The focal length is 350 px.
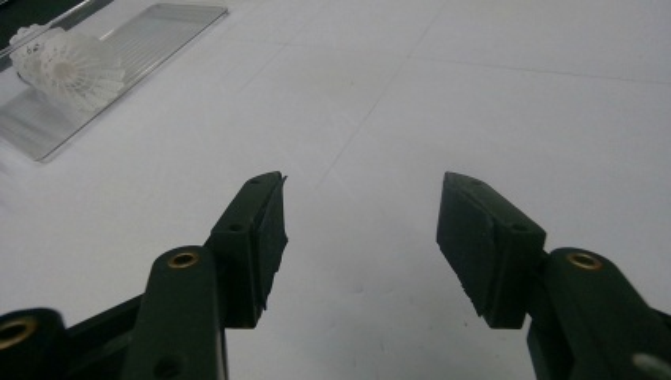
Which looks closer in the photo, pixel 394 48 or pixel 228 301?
pixel 228 301

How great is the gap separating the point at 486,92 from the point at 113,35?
449 millimetres

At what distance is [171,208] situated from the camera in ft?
0.718

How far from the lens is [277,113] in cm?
25.5

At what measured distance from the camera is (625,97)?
0.639 feet

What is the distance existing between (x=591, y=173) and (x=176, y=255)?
18.9 centimetres

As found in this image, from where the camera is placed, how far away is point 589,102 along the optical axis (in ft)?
0.650

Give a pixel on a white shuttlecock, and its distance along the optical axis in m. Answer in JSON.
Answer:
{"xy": [67, 70], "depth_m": 0.307}

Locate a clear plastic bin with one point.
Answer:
[149,37]

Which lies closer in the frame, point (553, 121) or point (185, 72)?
point (553, 121)

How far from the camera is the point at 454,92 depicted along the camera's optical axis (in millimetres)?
227

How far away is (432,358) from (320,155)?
0.425 ft

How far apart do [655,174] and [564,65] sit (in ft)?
0.309

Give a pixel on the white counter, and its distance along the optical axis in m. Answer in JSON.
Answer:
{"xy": [489, 95], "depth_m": 0.218}

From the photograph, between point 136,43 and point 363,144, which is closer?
point 363,144

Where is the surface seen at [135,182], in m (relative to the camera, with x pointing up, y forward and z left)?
(0.005, 0.243, 0.142)

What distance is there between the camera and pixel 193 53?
0.351 m

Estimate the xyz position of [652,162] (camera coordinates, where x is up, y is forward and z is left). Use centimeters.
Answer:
(1.3, 16.6, -15.5)

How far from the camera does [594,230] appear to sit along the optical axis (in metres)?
0.152

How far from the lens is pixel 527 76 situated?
22.2 centimetres
